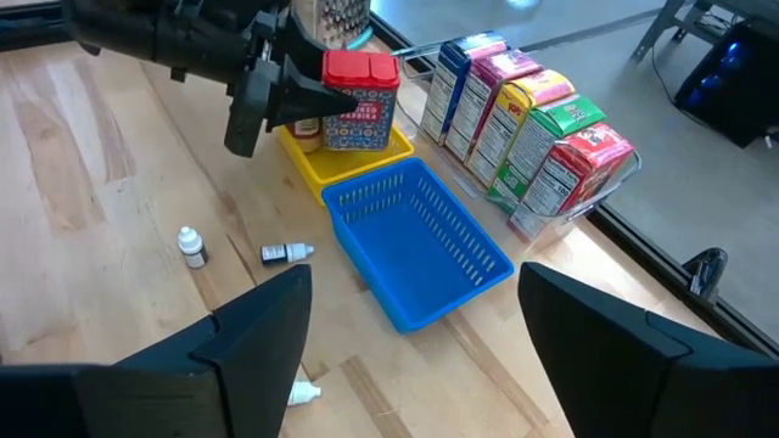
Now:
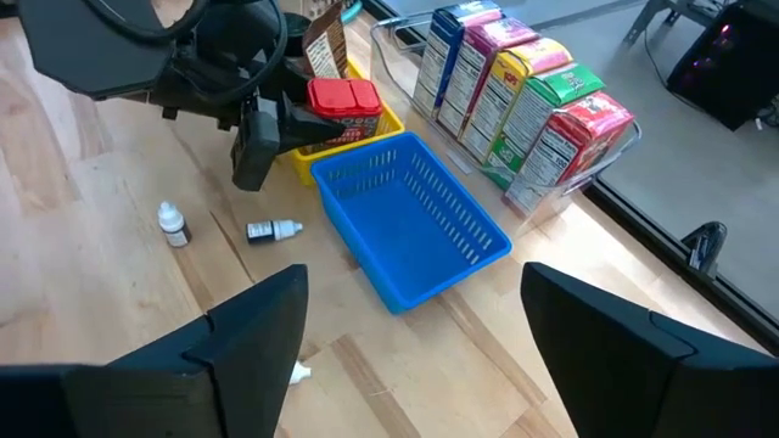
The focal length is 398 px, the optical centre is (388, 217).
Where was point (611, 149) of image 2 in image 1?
[612, 178]
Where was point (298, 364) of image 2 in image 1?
[308, 383]
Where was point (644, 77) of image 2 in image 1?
[651, 93]
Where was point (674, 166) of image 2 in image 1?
[683, 183]
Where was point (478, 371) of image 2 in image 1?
[482, 393]
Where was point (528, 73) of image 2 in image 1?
[532, 105]
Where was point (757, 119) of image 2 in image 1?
[767, 137]
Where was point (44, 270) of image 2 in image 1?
[71, 289]
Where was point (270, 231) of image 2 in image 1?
[283, 254]
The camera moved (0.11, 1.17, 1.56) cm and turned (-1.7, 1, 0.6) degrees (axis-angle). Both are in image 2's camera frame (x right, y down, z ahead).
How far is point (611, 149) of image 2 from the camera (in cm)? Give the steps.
In image 1: (612, 178)
Lens distortion: small
With the camera's turn undone = (612, 178) rotated by (1.7, -1, -0.6) degrees = (603, 164)
Shift in y = 164 − 149 = 15 px
Pixels from centre = 164 − 217 = -53 px
Depth = (focal length × move down − pixels from centre × move ahead) / shift = (398 × 1.17 − (-53) × 1.56) / 15 = (465.66 − (-82.68)) / 15 = 548.34 / 15 = 36.6 cm
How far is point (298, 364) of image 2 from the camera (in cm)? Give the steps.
In image 1: (308, 383)
Lens distortion: small
With the camera's turn undone = (308, 383) rotated by (1.7, -1, -0.6) degrees = (303, 371)
Shift in y = 371 − 364 = 7 px, too small to triangulate
Estimated depth ≈ 28.6 cm
